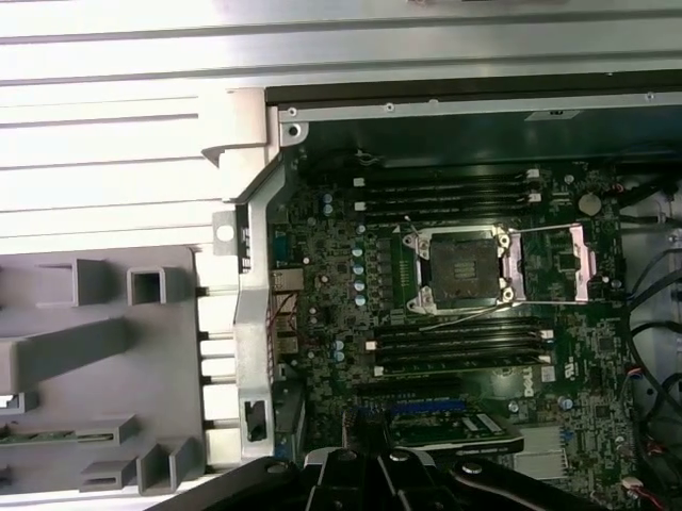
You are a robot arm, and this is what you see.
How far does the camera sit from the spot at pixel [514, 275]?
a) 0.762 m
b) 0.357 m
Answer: b)
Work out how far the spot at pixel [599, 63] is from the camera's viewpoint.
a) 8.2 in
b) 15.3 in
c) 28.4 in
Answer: b)
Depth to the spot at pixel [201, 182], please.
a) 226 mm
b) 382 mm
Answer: b)
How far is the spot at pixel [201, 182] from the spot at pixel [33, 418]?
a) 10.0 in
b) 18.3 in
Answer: a)
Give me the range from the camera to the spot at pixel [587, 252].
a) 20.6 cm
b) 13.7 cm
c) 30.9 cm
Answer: c)
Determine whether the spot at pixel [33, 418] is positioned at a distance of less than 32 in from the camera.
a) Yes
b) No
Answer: a)
